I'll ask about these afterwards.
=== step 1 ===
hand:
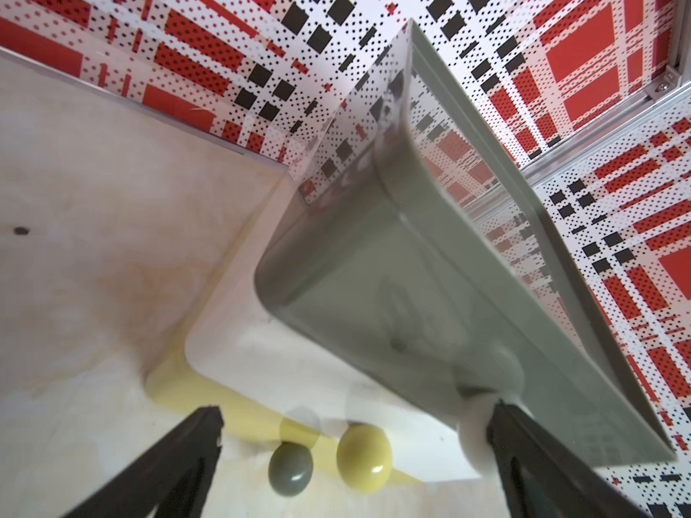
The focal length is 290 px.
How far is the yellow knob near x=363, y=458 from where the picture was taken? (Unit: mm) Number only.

143

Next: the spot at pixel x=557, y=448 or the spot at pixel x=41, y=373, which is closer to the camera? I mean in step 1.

spot at pixel x=557, y=448

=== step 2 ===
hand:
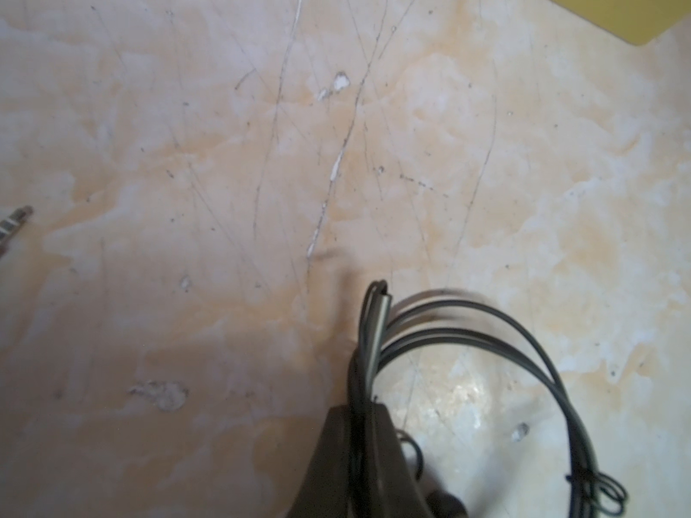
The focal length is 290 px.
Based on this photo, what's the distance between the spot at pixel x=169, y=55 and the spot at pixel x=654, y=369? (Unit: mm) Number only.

223

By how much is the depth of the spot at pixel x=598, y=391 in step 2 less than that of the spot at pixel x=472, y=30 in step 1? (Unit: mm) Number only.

208

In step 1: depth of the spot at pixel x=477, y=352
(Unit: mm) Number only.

95

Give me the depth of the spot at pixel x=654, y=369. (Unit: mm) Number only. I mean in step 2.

119

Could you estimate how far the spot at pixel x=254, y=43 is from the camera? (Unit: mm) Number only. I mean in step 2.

108

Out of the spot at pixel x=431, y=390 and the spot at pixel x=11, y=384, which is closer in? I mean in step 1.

spot at pixel x=431, y=390

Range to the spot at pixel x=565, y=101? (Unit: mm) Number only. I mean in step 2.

127

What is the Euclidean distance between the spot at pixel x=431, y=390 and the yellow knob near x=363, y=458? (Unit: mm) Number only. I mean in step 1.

55

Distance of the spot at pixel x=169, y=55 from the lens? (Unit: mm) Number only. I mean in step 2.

104

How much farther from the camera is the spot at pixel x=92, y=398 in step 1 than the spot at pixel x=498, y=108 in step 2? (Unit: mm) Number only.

50

